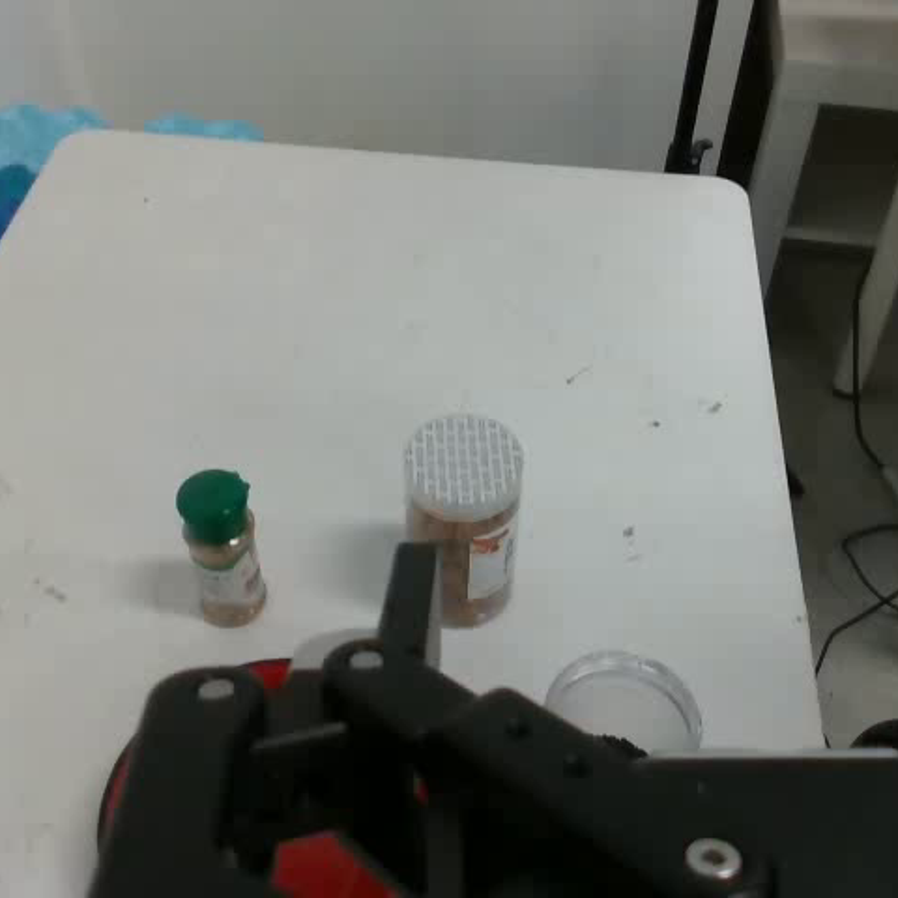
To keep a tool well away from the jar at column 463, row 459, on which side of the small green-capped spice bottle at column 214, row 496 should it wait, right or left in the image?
left

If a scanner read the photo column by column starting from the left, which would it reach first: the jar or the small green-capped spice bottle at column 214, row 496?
the small green-capped spice bottle

